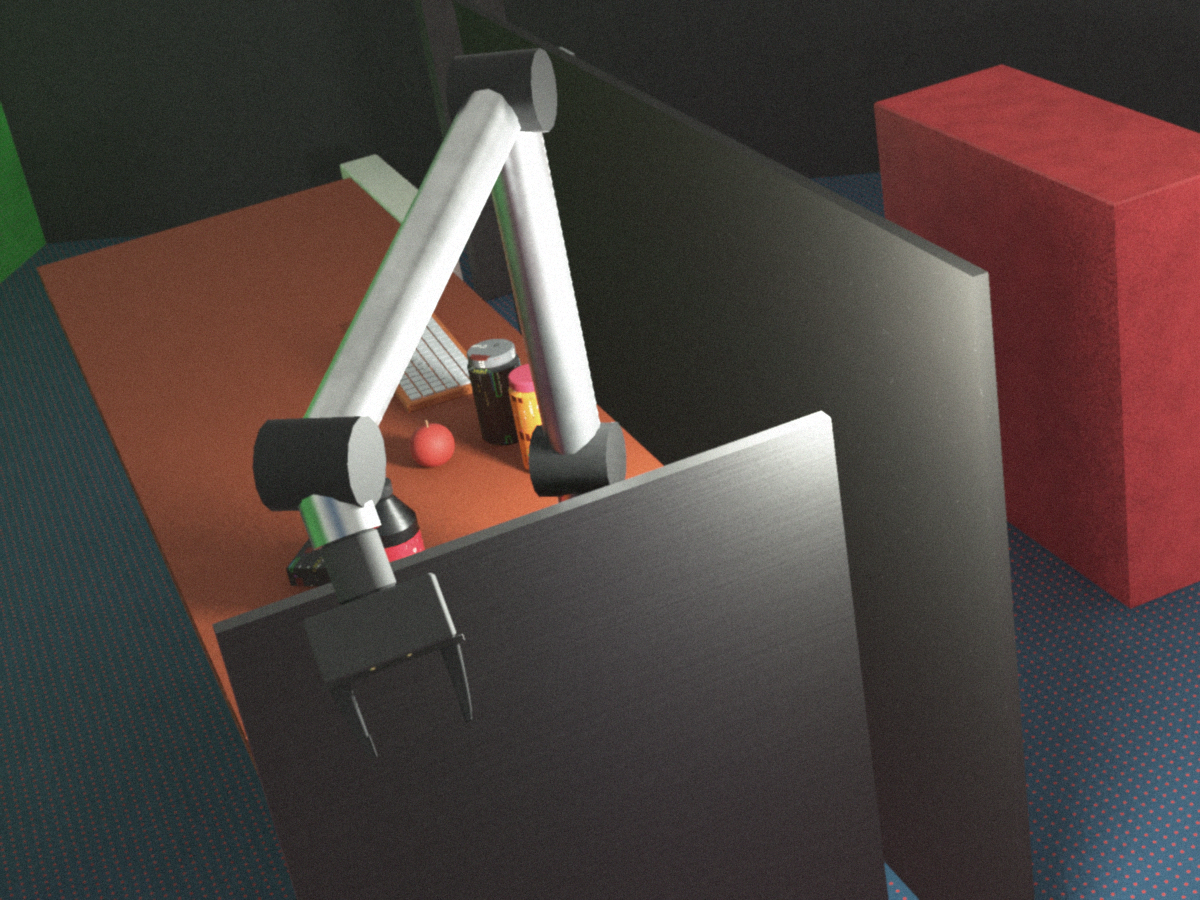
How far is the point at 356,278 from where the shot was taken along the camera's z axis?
3.266 metres

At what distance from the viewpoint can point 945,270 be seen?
219.3 centimetres

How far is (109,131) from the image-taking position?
20.446 ft

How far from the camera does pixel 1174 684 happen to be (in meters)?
3.293

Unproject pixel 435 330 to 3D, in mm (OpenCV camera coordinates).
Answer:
(-260, -189, 2959)

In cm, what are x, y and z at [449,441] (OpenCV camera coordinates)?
(-20.5, -1.2, 255.7)

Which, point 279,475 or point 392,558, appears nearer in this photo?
point 279,475

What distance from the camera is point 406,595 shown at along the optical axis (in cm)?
163.4

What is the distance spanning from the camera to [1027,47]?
216.34 inches

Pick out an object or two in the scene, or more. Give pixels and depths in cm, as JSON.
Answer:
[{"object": "jar", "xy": [493, 389], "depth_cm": 255.4}]

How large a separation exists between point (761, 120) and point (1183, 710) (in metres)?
2.973

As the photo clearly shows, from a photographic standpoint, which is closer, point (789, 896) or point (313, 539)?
point (313, 539)

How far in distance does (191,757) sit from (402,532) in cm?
158.8

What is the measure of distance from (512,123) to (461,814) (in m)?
0.711

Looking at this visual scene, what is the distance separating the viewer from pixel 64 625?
412.2cm

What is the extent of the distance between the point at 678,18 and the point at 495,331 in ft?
9.680

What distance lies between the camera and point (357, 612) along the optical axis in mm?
1632

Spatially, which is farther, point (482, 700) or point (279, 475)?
point (482, 700)
